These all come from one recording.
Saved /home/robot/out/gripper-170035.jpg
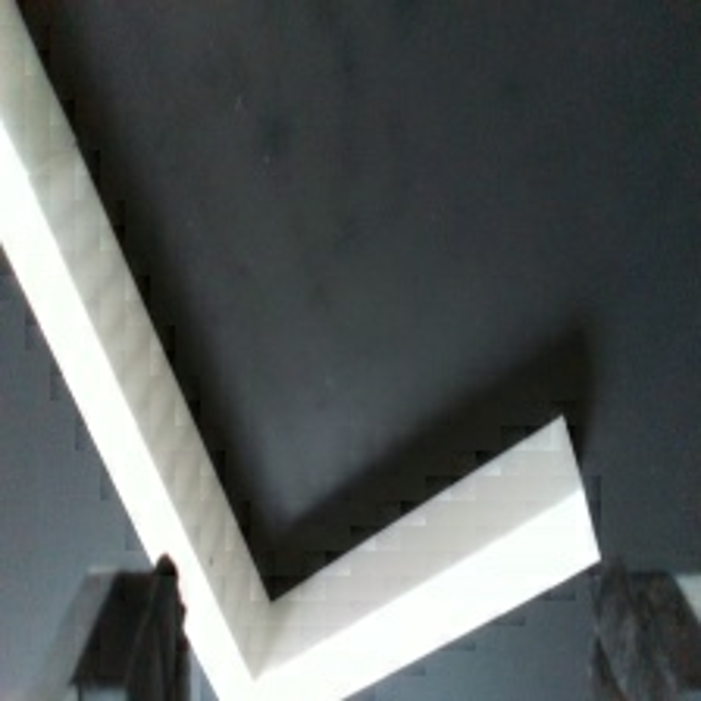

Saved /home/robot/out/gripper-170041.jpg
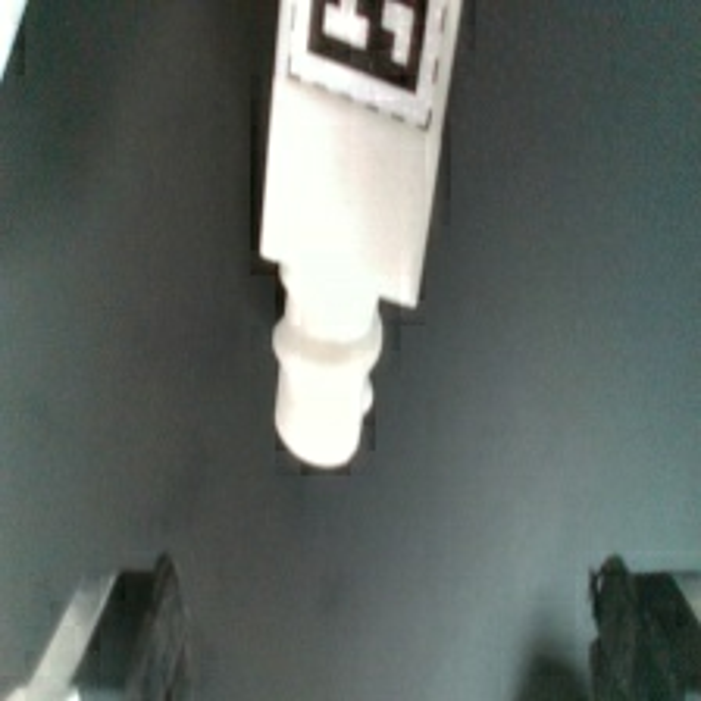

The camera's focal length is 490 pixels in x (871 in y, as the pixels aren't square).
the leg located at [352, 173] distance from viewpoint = 91 millimetres
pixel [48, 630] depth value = 141 millimetres
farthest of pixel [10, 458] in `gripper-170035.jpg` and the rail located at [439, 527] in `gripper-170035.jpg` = pixel [10, 458] in `gripper-170035.jpg`
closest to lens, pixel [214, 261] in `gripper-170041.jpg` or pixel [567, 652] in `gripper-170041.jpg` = pixel [214, 261] in `gripper-170041.jpg`
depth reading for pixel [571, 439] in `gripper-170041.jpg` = 136 millimetres
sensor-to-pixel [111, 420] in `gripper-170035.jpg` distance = 199 millimetres
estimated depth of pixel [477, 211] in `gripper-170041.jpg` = 122 millimetres
